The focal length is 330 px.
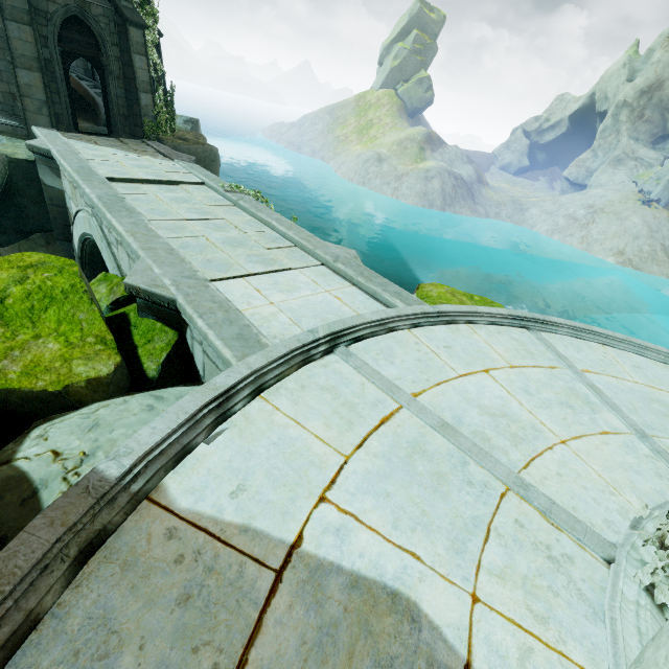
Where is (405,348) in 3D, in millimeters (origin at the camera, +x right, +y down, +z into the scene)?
(1146, 229, 5434)

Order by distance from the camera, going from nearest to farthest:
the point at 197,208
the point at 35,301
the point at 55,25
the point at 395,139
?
the point at 35,301, the point at 197,208, the point at 55,25, the point at 395,139

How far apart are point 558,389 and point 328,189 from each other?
158ft

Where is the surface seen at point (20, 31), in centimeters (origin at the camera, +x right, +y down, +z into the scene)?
(-1001, -964, 1066)

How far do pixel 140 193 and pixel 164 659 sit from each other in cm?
991

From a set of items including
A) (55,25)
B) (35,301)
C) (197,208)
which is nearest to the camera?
(35,301)

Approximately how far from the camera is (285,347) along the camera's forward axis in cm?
448

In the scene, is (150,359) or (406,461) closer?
(406,461)

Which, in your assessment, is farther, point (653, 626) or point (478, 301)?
point (478, 301)

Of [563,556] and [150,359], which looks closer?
[563,556]

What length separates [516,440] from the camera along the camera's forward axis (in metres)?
4.25

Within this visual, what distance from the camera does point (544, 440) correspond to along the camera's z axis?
4.35m

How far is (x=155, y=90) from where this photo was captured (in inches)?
606

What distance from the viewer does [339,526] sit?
2904 millimetres

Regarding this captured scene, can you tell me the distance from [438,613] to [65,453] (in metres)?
3.78

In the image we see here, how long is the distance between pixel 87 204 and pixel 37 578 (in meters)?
9.24

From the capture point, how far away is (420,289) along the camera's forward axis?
13.6 m

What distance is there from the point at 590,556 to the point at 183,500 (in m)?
3.78

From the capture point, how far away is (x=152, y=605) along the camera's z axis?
222 cm

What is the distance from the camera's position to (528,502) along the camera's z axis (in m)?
3.52

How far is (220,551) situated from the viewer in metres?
2.56

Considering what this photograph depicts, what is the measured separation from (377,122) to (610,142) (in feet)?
117

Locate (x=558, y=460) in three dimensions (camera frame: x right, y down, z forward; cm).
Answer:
(276, 155, 412)
